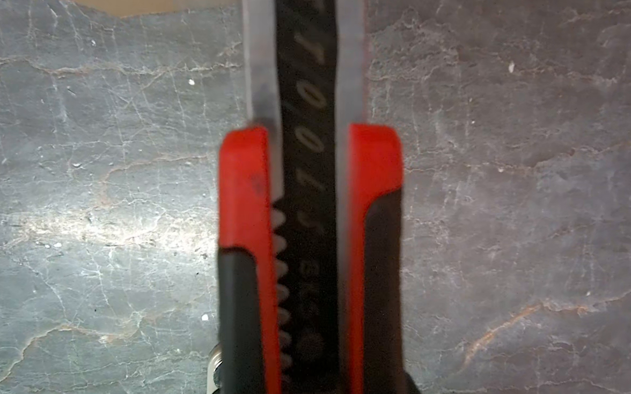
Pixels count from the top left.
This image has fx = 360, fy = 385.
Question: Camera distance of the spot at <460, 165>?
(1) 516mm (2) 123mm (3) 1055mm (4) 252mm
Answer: (4)

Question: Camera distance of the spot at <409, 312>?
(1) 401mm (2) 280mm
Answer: (2)

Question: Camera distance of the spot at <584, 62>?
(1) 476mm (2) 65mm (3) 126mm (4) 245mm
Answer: (4)

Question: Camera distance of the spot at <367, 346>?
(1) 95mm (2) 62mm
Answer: (2)

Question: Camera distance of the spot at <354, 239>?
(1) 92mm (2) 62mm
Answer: (2)

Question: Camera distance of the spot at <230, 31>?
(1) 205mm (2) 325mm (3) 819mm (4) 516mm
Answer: (1)

